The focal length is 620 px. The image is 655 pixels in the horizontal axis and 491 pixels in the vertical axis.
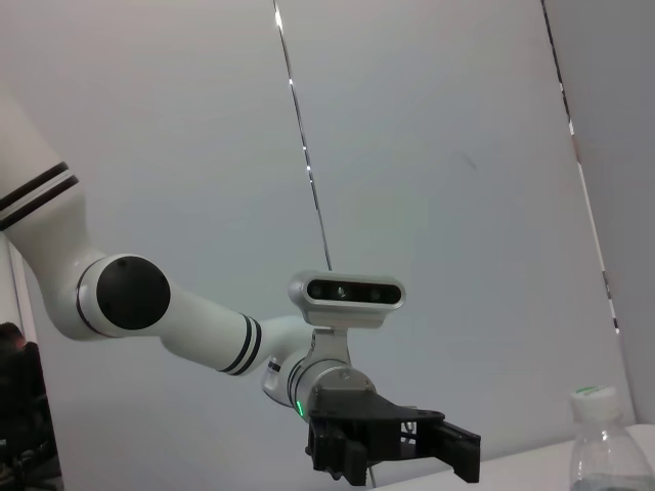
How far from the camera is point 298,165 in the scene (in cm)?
87.4

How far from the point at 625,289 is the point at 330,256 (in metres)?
0.422

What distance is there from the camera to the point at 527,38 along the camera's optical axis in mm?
930

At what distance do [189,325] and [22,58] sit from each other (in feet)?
1.741

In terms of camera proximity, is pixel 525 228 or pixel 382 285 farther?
pixel 525 228

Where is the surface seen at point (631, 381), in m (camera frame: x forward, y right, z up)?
(0.912, 0.433, -0.196)

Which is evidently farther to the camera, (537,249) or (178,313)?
(537,249)

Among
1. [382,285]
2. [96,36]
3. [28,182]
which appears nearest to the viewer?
[28,182]

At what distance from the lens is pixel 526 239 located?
3.002ft

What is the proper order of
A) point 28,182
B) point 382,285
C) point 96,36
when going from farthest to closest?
point 96,36 > point 382,285 > point 28,182

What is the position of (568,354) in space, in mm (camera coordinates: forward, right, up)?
(913, 342, -157)

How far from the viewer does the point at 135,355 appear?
0.834m

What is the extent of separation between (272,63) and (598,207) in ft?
1.681

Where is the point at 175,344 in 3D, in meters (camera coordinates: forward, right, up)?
(0.518, -0.132, -0.081)

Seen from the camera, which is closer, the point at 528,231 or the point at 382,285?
the point at 382,285

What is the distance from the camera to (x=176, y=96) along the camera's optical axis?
2.802 feet

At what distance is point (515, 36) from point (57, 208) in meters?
0.718

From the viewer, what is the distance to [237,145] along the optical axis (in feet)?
2.831

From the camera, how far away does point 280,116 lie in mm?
874

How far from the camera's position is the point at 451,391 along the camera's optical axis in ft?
2.920

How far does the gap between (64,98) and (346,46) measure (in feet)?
1.283

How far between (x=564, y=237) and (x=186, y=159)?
0.557 metres

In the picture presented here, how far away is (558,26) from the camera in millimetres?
919
